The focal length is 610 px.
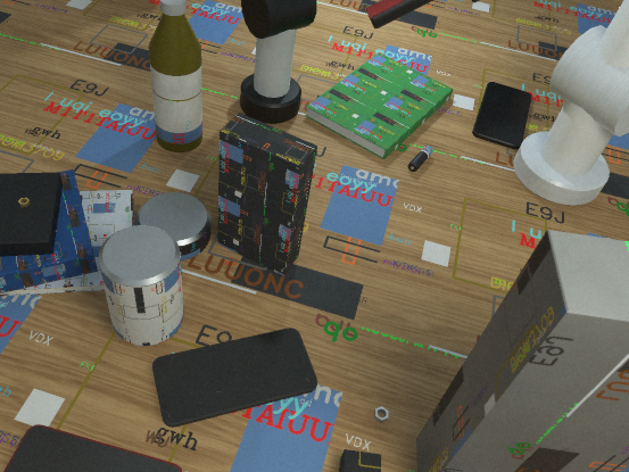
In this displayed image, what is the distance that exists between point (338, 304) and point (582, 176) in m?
0.398

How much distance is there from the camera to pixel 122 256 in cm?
55.2

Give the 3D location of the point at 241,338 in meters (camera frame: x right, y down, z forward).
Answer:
(-0.076, 0.107, 0.631)

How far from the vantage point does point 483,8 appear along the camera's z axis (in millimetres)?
1196

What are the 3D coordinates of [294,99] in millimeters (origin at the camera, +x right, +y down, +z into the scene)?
(-29, -195, 870)

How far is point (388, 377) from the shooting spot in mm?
632

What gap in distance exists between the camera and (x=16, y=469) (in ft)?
1.687

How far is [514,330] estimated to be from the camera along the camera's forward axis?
1.283 ft

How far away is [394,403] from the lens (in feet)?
2.012

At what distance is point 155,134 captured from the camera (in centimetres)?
83.4

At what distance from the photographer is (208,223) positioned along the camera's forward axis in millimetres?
696

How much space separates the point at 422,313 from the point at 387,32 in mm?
602

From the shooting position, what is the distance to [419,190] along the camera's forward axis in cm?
82.7

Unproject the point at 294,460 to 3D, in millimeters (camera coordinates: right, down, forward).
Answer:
(-19, 207, 561)
